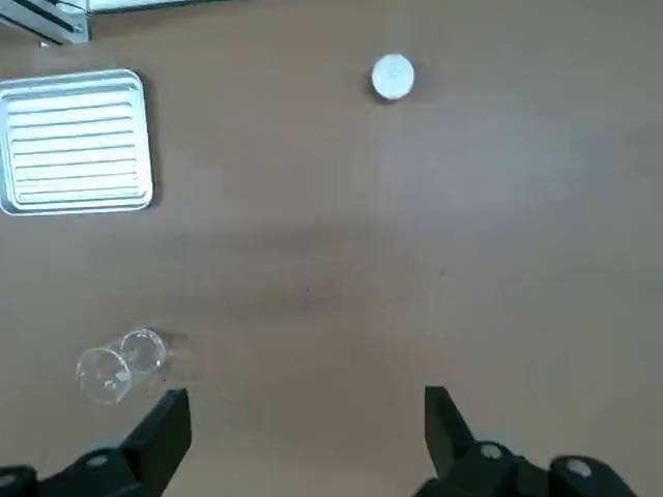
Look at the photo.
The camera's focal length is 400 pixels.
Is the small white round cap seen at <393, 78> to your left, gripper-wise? no
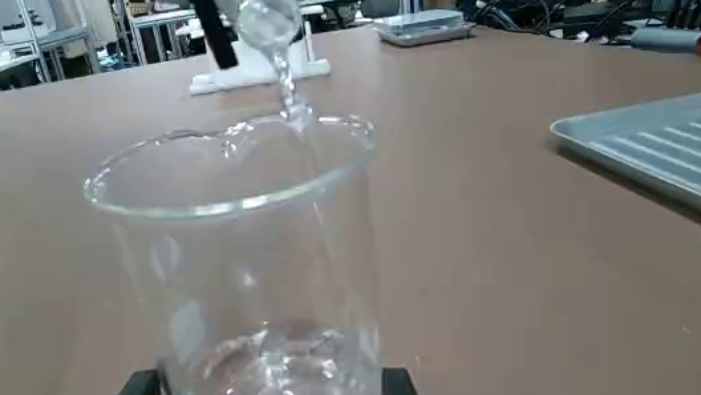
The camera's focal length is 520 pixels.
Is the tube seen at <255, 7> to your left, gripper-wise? yes
